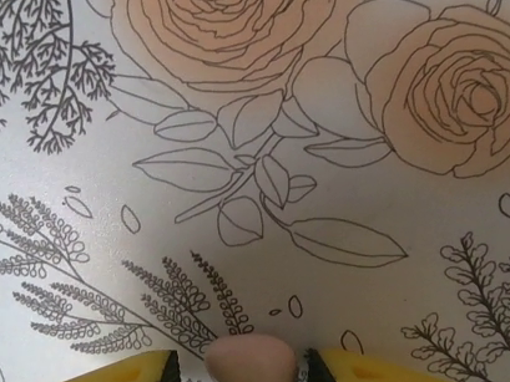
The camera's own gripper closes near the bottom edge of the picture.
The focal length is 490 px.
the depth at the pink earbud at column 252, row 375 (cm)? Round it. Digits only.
9
